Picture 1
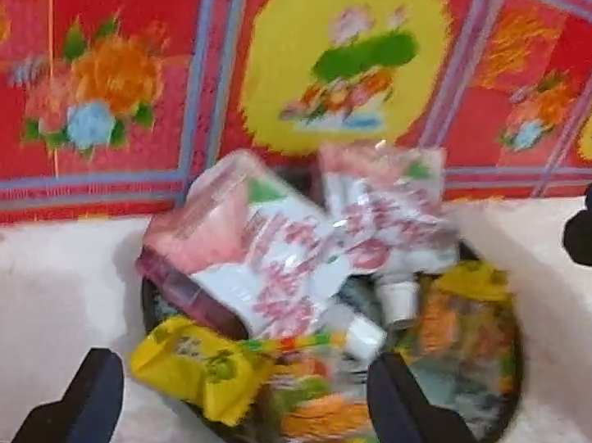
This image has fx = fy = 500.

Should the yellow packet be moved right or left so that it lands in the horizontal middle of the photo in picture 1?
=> Right
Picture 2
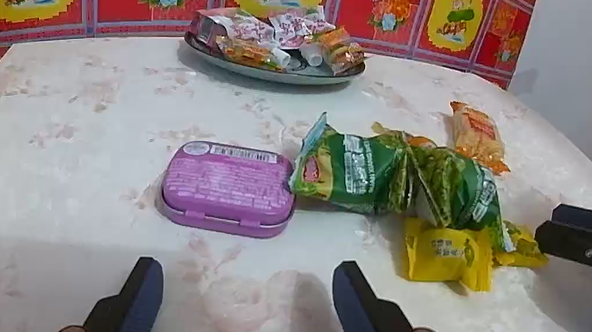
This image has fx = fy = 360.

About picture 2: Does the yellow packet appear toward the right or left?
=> Right
